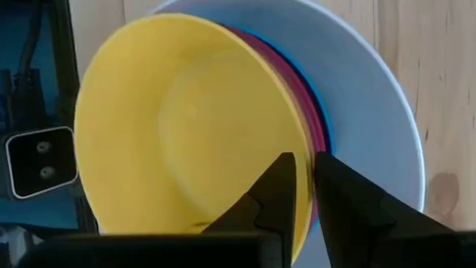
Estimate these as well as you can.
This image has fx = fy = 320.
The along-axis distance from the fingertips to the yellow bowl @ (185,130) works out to 1.9 in.
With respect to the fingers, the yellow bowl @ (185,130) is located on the left.
